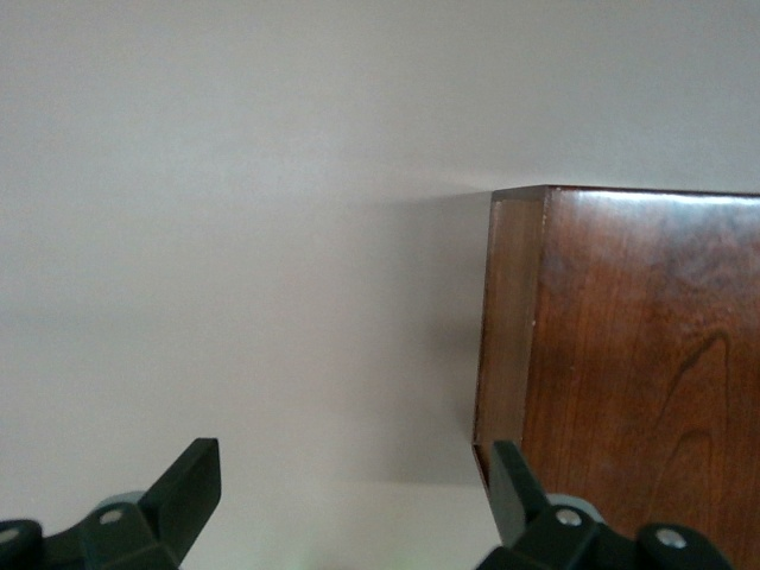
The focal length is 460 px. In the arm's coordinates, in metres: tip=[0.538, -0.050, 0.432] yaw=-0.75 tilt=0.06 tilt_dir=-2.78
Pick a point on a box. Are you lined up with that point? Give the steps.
Box: at (618, 356)
Going straight down, the gripper lands at: (385, 288)
Error right in the picture ≈ 0.201 m
Error up in the picture ≈ -0.031 m
Picture right, in the arm's axes = (cos(yaw), sin(yaw)) = (cos(-0.75), sin(-0.75)) = (0.732, -0.682)
Picture up, in the arm's axes = (-sin(yaw), cos(yaw)) = (0.682, 0.732)
Move = error right × picture right + error up × picture up = 0.201 × (0.732, -0.682) + (-0.031) × (0.682, 0.732) = (0.126, -0.160) m
Target = tip + move = (0.538, -0.050) + (0.126, -0.160) = (0.664, -0.210) m
Length of the move = √(0.126² + (-0.160)²) = 0.204 m
Lined up (within 0.02 m)? 0.204 ≥ 0.02, so no
